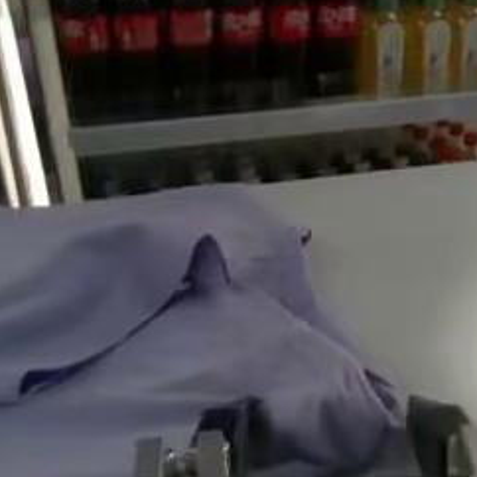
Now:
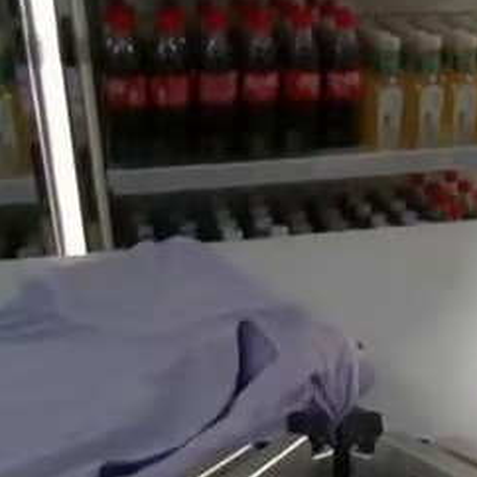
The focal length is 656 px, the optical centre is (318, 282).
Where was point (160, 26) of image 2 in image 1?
out of view
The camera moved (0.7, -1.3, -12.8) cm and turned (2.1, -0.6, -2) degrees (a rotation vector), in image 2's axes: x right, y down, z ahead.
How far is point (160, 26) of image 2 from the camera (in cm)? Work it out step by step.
In image 1: out of view, so can't triangulate
Depth ≈ 101.3 cm
